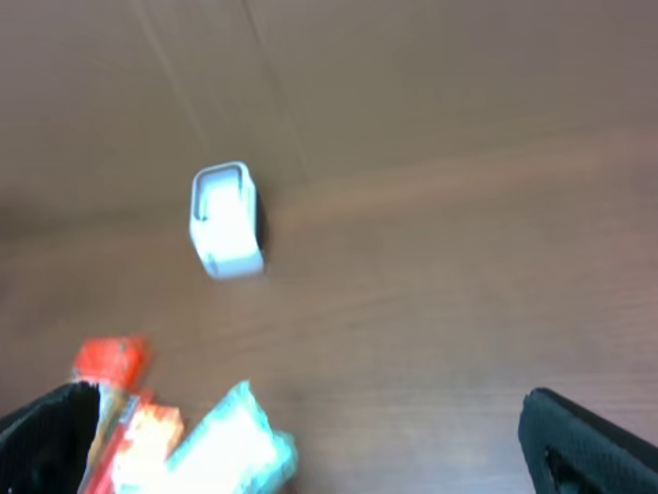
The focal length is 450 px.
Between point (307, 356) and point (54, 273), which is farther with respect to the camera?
point (54, 273)

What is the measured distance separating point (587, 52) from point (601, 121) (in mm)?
105

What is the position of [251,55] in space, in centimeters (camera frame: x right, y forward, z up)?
(-10.4, 59.0, 25.7)

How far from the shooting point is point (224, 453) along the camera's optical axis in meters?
0.318

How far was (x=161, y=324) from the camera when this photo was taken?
1.931ft

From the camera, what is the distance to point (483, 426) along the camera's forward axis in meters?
0.390

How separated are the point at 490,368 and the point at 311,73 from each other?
1.408 feet

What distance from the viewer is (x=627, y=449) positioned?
6.8 centimetres

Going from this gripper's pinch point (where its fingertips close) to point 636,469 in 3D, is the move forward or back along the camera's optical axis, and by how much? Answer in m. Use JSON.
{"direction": "back", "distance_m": 0.031}

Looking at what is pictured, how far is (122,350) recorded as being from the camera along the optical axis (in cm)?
52.7

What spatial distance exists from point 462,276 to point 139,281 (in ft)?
1.546

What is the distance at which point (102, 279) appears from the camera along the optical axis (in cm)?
70.1

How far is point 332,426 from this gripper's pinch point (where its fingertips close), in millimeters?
358

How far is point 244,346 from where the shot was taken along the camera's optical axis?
1.718 ft

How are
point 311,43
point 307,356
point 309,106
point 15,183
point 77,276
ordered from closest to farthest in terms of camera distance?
point 307,356 < point 311,43 < point 309,106 < point 77,276 < point 15,183

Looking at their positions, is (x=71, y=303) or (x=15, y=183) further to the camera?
(x=15, y=183)

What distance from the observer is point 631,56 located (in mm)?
559

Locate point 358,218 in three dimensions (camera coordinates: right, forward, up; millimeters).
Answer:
(41, 637, 40)

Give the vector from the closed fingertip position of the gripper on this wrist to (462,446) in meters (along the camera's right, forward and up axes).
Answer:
(0.118, 0.288, -0.135)

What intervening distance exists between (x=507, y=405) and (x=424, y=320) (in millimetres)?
119

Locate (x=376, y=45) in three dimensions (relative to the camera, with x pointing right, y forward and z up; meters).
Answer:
(0.060, 0.572, 0.258)

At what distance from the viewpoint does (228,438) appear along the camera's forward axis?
12.79 inches

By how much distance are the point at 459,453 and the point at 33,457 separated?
0.372 m

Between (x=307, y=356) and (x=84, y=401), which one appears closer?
(x=84, y=401)

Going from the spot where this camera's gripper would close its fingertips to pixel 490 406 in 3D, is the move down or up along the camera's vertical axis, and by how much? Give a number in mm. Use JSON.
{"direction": "down", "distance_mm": 108}

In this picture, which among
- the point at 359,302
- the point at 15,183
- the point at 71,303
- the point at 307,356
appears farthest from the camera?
the point at 15,183

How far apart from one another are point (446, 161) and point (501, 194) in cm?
11.3
